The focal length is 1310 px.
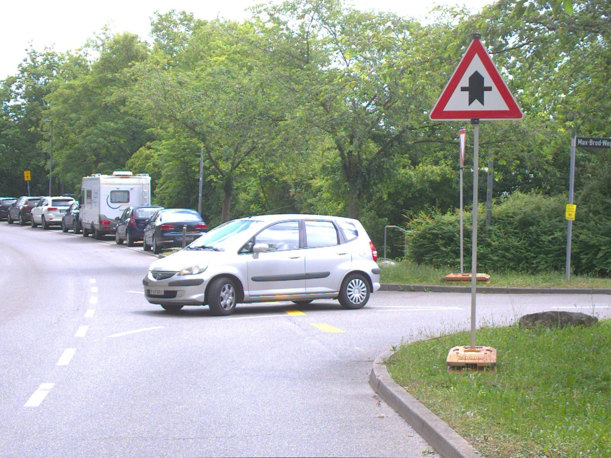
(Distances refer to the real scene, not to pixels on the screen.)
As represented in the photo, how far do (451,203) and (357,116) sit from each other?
11545 millimetres

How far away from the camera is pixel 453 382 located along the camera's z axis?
1064 centimetres

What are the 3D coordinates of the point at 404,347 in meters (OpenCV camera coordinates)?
(1.14, 1.35, 15.05)

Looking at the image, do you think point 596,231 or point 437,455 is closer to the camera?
point 437,455

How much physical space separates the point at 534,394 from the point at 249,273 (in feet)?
34.1

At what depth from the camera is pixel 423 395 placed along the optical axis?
401 inches

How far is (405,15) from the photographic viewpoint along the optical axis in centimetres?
2766

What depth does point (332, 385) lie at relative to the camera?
11516mm

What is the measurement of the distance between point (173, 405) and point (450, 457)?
10.00 ft

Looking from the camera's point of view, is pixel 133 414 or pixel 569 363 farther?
pixel 569 363

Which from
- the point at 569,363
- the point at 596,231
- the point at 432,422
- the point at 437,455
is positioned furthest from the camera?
the point at 596,231

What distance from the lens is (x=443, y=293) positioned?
2485cm

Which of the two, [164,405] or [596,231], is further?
[596,231]

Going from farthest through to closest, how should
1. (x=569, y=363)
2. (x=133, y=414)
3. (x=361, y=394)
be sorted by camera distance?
1. (x=569, y=363)
2. (x=361, y=394)
3. (x=133, y=414)

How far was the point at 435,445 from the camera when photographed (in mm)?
8645

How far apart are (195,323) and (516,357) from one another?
6663 mm

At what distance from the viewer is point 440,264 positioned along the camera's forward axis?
31091mm

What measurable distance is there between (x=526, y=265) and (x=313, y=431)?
20.7 metres

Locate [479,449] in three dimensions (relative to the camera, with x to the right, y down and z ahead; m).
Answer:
(1.05, 1.33, 7.96)

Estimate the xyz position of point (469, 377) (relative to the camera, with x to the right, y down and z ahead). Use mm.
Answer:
(1379, 1242, 11044)

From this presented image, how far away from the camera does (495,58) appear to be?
11642 mm

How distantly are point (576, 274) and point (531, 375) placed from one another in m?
14.7

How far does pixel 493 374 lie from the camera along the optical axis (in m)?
11.1
